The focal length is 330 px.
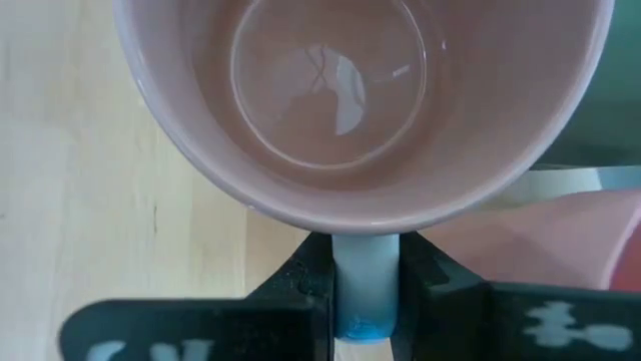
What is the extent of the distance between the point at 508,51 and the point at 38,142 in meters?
0.31

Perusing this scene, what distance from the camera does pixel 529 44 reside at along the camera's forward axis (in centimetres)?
9.0

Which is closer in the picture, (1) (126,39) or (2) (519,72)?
(1) (126,39)

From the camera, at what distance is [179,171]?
27.4 cm

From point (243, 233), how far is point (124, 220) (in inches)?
3.72

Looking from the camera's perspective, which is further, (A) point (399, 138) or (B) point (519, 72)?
(A) point (399, 138)

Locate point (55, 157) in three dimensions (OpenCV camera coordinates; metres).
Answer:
(-0.206, -0.017, 0.251)

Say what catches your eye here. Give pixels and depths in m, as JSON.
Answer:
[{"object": "pink mug", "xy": [362, 110], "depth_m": 0.138}]

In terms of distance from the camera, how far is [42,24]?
10.25 inches

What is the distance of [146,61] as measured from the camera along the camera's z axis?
0.220ft

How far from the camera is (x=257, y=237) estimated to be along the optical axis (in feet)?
0.93

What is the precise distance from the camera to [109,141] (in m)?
0.26

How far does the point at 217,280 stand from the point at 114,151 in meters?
0.14

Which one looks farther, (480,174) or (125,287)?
(125,287)

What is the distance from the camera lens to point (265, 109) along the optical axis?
0.446ft

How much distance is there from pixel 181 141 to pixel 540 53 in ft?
0.30

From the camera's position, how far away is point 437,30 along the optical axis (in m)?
0.13

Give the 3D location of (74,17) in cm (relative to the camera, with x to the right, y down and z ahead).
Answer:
(-20.4, -13.5, 26.7)
